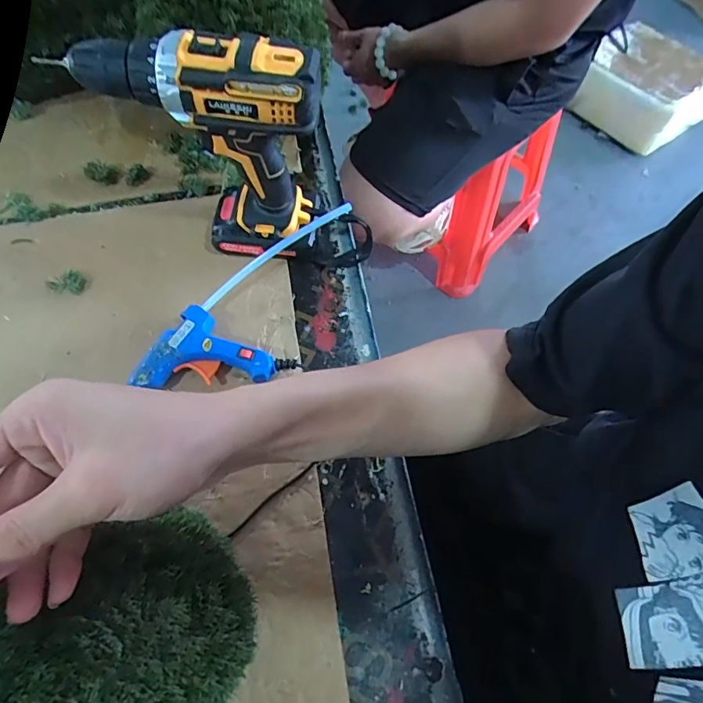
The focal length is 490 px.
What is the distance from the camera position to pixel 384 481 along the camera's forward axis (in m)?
0.423

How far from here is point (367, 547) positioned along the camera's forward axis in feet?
1.323

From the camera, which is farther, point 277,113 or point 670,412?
point 277,113

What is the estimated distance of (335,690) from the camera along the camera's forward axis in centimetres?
35.9

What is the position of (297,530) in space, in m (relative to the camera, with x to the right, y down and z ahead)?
(-0.045, 0.149, 0.405)

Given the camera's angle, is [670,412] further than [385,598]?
No

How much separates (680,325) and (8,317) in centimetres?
57.9

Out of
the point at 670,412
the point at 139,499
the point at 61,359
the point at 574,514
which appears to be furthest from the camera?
the point at 61,359

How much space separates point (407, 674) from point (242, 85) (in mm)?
450

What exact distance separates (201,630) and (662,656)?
0.280 m

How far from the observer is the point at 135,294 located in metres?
0.516

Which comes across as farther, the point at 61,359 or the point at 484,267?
the point at 484,267

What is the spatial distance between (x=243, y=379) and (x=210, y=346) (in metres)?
0.044

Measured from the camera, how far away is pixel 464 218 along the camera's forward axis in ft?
3.954

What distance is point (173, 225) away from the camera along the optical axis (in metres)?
0.549

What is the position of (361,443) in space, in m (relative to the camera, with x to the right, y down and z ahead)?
(0.006, 0.058, 0.305)

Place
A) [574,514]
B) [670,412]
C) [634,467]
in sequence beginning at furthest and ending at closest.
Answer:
[574,514] → [634,467] → [670,412]

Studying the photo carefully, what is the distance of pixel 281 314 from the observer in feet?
1.629

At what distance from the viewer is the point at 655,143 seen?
4.792 ft

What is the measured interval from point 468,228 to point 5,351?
3.384 feet

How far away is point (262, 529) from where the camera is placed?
40.5cm

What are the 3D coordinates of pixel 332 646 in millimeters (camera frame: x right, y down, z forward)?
(-15, 225, 372)

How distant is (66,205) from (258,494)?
0.416 m
